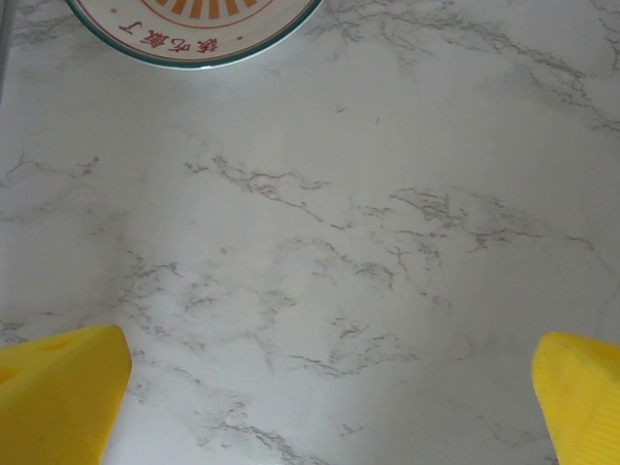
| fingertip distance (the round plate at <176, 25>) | 26.2 centimeters |
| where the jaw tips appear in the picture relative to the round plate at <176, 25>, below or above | below |
